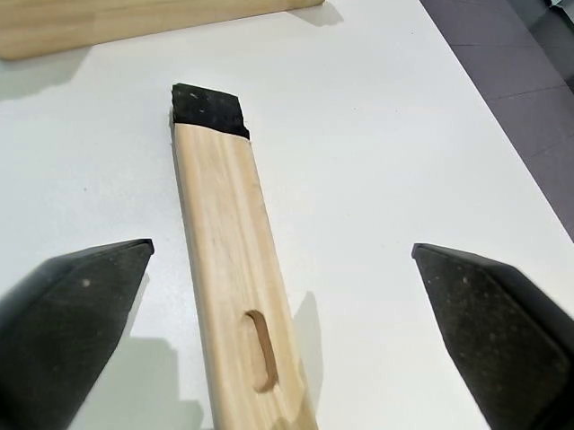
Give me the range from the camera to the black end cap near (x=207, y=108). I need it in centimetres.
It's 15.0 centimetres away.

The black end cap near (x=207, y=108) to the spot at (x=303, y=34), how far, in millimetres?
Roughly 119 millimetres in a straight line.

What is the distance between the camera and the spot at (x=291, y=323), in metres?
It's 0.122 metres away.

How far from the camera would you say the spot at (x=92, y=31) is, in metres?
I'd estimate 0.148 metres.

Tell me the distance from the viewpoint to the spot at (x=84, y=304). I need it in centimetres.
Its depth is about 6.5 centimetres.

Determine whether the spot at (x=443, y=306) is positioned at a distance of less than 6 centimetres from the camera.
No.

